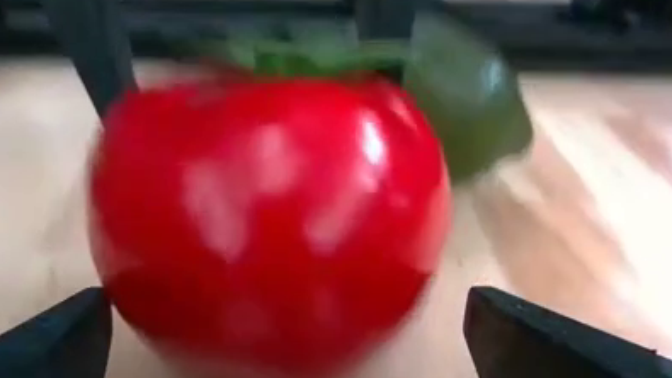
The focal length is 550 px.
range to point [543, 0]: 34.2 centimeters
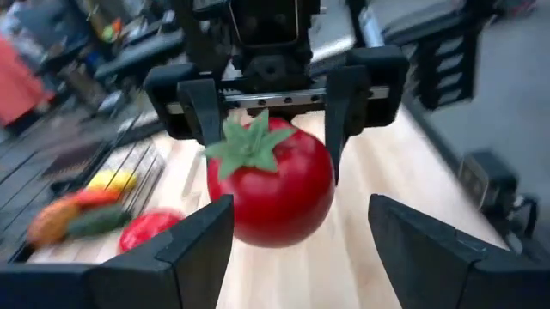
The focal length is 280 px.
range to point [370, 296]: 26.4 centimeters
